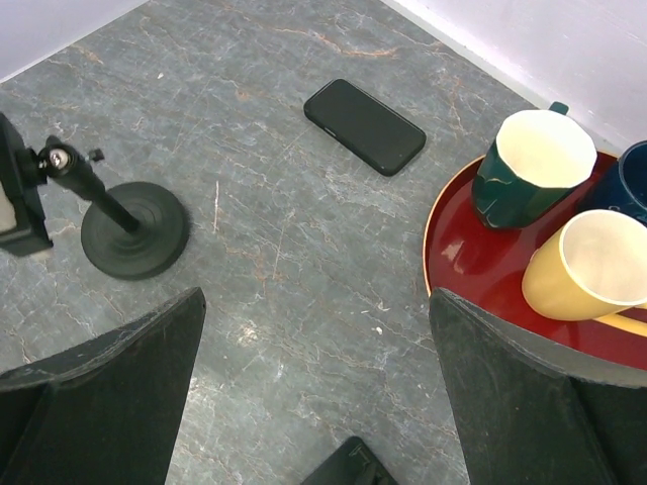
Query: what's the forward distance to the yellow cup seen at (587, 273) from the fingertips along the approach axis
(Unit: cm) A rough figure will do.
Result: 10 centimeters
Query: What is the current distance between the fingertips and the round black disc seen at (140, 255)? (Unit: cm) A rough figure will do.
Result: 33 centimeters
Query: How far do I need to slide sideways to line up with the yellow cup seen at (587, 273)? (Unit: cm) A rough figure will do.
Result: right by 22 centimeters
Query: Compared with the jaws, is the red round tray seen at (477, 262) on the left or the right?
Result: right
